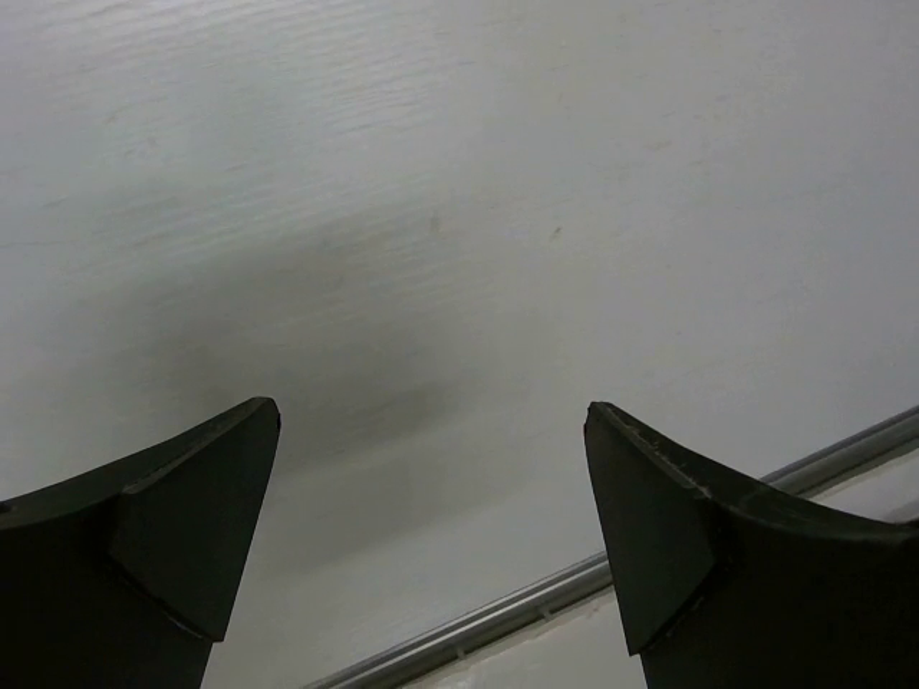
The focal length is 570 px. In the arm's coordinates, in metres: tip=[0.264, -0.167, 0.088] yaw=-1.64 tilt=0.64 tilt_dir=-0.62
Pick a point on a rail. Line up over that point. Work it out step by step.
Rail: at (575, 582)
Where the gripper would land: (363, 328)
Offset right in the picture: about 0.112 m
Offset up in the picture: about -0.162 m
Picture right, in the arm's axes = (cos(yaw), sin(yaw)) = (cos(-1.64), sin(-1.64)) = (-0.069, -0.998)
Picture up, in the arm's axes = (-sin(yaw), cos(yaw)) = (0.998, -0.069)
Move = offset right * picture right + offset up * picture up = 0.112 * (-0.069, -0.998) + (-0.162) * (0.998, -0.069) = (-0.169, -0.101) m
New position = tip + move = (0.264, -0.167) + (-0.169, -0.101) = (0.095, -0.268) m
Length of the move = sqrt((-0.169)^2 + (-0.101)^2) = 0.197 m
Lined up before the move (within 0.02 m)? 0.197 >= 0.02, so no
